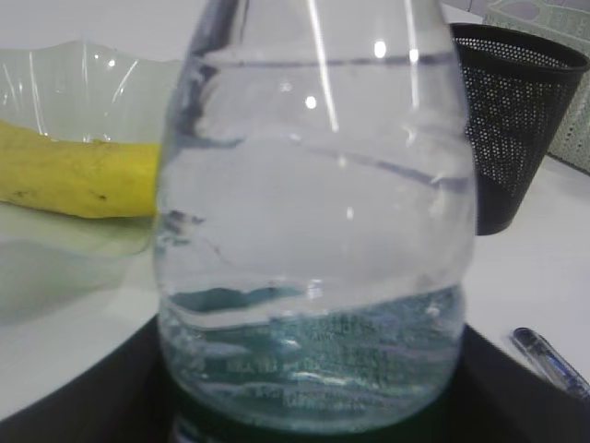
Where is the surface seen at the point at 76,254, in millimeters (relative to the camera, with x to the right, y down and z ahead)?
(-93, 20, 195)

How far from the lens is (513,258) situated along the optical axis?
264mm

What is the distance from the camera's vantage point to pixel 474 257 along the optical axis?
0.260 metres

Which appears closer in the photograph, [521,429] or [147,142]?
[521,429]

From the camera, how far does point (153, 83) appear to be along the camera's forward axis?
0.971 feet

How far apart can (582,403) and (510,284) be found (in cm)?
18.8

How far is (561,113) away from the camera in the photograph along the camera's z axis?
240mm

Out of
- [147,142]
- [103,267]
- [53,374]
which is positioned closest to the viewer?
[53,374]

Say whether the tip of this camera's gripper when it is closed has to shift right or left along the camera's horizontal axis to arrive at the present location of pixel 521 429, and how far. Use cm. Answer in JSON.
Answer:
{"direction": "right", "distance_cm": 2.9}

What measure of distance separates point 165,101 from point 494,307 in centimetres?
22.6

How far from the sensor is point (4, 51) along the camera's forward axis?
11.27 inches

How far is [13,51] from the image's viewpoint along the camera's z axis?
289 mm

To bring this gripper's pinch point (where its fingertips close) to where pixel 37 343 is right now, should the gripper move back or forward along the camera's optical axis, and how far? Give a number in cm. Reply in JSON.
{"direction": "forward", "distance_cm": 6.2}

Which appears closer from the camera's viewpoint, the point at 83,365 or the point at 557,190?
the point at 83,365

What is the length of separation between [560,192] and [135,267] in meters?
0.298

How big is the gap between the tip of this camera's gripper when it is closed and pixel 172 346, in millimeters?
38

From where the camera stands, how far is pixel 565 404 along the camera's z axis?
2.78 inches

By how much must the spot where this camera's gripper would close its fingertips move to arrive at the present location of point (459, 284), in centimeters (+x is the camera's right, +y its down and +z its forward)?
(8.4, 0.9, 12.0)

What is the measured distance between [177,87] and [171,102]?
11mm

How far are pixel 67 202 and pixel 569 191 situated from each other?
1.093ft

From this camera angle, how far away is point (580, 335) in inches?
8.70

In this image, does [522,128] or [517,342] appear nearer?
[517,342]

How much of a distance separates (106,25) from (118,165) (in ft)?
1.236

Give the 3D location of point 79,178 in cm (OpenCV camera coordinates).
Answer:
(-10.1, -1.3, 21.4)

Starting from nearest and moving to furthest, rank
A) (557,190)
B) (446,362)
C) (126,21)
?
(446,362), (557,190), (126,21)

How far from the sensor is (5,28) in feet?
1.516

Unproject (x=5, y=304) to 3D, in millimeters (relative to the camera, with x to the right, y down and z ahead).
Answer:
(-124, 42, 196)
